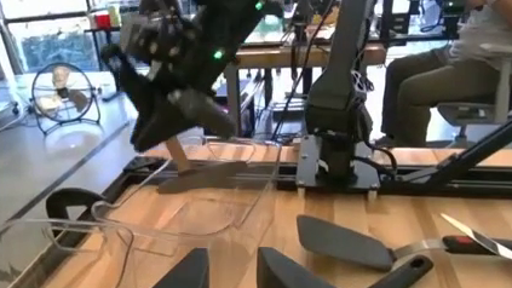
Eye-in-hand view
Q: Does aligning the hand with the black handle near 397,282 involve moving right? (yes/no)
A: yes
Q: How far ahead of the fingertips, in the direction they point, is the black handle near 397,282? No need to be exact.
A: 27 centimetres
